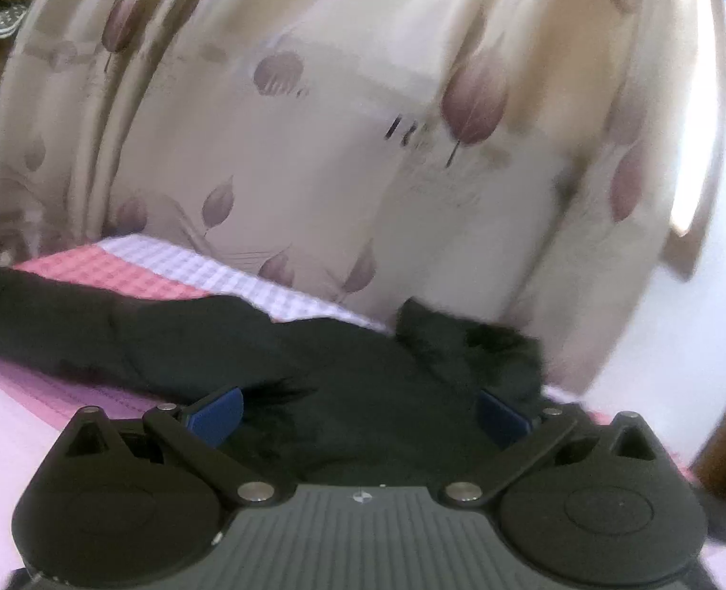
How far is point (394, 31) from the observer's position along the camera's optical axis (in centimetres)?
41.9

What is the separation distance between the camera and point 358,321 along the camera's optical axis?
0.53 m

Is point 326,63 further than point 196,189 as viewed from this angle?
No

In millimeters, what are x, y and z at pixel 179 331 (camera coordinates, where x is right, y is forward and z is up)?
(-133, 231, -26)

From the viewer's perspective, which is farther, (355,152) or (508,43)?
(355,152)

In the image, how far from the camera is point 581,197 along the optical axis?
0.42 meters

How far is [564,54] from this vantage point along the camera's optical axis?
0.37 m

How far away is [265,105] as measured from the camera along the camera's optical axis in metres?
0.47

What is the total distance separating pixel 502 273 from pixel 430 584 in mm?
515

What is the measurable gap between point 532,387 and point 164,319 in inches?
17.02

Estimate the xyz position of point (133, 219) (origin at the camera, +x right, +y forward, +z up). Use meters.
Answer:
(-0.392, 0.505, 0.133)

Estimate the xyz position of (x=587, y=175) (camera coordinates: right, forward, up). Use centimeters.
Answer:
(32.2, 41.3, 17.3)

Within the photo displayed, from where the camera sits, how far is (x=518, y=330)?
0.52 m

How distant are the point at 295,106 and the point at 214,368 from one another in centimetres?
41.7

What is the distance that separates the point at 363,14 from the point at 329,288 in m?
0.44

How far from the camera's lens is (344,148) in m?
0.48

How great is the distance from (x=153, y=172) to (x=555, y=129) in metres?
0.62

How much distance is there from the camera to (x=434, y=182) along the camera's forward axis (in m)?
0.43

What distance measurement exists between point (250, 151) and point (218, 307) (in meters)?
0.32

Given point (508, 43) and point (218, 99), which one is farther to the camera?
point (218, 99)

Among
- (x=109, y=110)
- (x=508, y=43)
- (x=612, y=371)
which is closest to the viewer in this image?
(x=508, y=43)

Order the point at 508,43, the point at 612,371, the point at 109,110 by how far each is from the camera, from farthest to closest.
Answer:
the point at 612,371 → the point at 109,110 → the point at 508,43

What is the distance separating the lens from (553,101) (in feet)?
1.30
